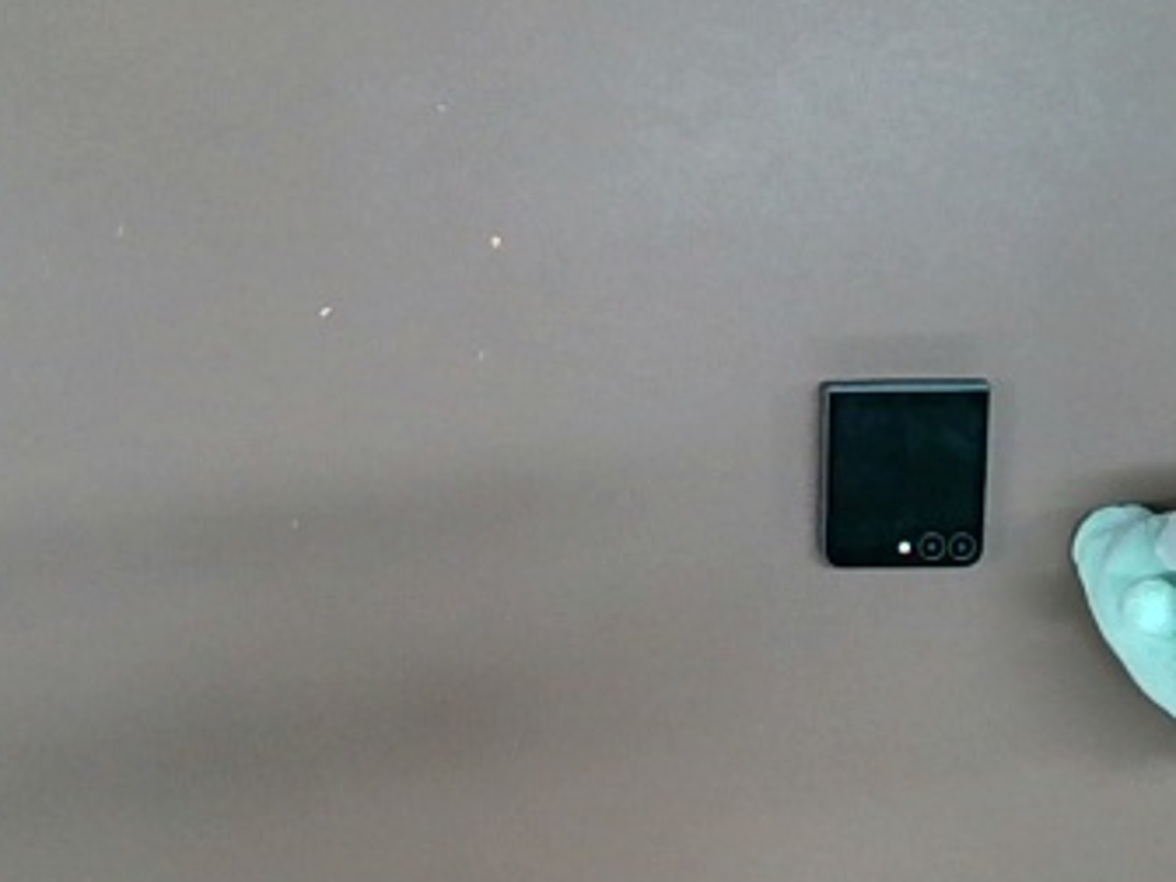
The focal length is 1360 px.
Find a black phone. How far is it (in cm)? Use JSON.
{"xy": [904, 439], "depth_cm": 59.7}
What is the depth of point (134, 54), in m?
0.588
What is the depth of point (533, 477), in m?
0.616
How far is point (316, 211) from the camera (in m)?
0.597
